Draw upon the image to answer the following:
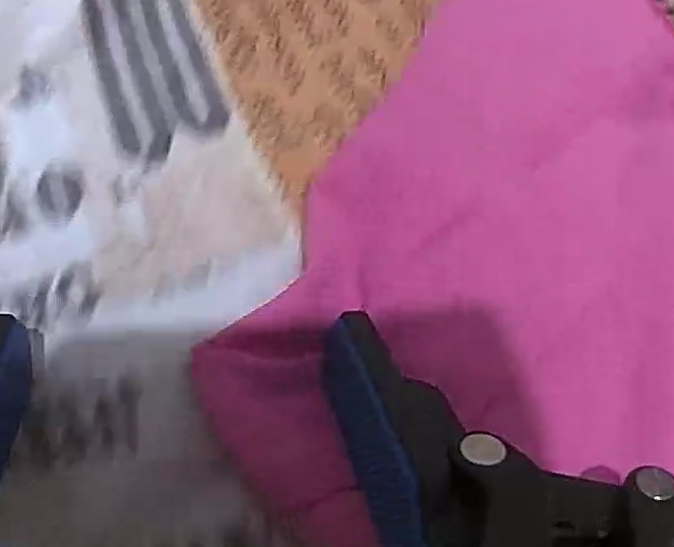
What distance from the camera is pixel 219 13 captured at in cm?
15.9

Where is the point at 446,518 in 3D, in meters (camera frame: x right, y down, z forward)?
(0.016, 0.032, 0.077)

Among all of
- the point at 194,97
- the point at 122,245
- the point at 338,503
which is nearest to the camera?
the point at 338,503

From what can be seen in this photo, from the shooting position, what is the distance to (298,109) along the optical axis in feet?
0.502

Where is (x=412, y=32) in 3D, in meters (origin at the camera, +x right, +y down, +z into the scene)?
(0.024, -0.067, 0.169)

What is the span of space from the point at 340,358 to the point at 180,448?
0.111 ft

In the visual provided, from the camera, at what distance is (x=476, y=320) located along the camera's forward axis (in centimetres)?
12.5

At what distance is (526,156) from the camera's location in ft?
0.447

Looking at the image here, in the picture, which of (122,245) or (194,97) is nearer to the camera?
(122,245)

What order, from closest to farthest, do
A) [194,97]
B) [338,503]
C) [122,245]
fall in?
[338,503]
[122,245]
[194,97]

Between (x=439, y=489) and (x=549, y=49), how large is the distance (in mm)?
114

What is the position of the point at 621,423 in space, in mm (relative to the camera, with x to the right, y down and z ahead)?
(59, 32, 116)

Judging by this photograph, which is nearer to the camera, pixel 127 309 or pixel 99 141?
pixel 127 309

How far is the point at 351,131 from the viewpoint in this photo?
149mm

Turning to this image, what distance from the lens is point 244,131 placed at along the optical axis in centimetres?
14.7

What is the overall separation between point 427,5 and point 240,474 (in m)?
0.138

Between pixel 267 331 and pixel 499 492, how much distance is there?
0.189ft

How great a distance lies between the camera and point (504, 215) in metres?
0.132

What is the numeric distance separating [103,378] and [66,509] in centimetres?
2.7

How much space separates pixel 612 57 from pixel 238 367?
119 mm

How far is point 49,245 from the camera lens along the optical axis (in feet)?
0.431

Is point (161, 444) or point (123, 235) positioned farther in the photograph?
point (123, 235)

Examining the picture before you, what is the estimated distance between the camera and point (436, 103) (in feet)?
0.473
